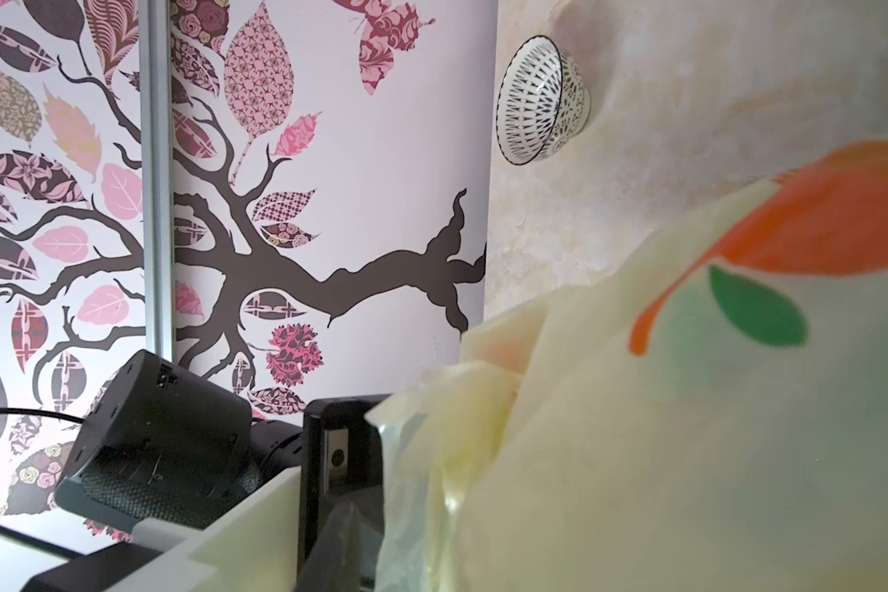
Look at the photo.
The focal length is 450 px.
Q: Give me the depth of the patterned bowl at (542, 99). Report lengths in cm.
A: 48.5 centimeters
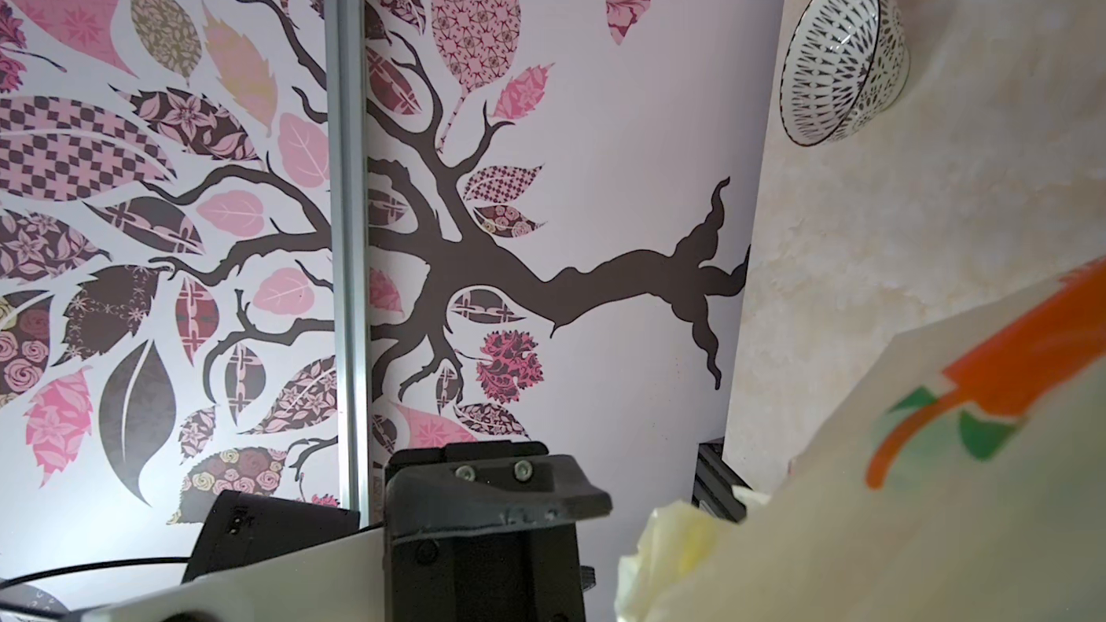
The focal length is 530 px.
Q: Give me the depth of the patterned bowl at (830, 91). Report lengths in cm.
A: 44.8 centimeters
